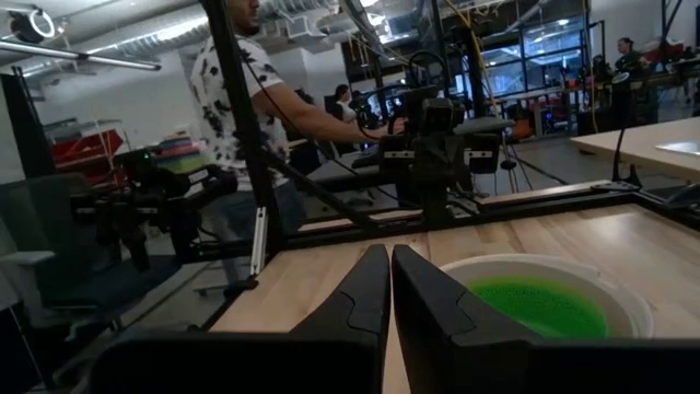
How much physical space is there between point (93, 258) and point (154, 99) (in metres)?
3.25

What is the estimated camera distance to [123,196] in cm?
79.1

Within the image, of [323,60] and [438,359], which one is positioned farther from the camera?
[323,60]

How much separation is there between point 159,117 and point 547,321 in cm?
508.8

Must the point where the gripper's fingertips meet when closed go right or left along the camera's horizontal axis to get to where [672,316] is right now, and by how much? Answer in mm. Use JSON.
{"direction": "right", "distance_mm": 320}

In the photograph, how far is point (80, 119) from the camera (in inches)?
170.97

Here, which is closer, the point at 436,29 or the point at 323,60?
the point at 436,29

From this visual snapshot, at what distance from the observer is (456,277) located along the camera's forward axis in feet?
1.17

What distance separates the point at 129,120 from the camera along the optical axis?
4442 millimetres

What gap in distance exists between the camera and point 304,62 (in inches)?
193.13

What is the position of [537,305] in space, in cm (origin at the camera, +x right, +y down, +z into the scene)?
(16.2, 9.3, 30.9)

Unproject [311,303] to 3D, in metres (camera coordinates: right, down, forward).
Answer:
(-0.063, 0.160, 0.545)

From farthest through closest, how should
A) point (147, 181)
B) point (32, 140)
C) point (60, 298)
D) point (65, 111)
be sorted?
point (65, 111) → point (32, 140) → point (60, 298) → point (147, 181)

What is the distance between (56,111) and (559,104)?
21.082ft

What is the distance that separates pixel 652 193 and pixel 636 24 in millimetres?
5146

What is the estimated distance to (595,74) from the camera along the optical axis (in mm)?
4446

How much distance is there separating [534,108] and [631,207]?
189.68 inches

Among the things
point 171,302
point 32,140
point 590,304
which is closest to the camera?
point 590,304

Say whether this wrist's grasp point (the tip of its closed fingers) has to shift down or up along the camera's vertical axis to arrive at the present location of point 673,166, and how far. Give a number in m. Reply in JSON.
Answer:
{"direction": "up", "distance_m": 0.086}

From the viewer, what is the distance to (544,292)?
31.0 cm

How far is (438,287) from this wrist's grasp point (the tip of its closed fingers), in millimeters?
33

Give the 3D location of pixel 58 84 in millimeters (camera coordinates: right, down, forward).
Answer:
(-3574, -1392, 4283)

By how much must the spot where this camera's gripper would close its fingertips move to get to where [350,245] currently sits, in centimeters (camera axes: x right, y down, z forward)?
(-1.4, 8.0, 64.6)

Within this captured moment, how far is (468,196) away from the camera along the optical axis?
2.574 ft

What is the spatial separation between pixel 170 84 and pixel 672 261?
5.14 meters

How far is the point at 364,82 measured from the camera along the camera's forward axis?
4884 mm

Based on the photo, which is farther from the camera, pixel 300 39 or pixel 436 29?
pixel 300 39
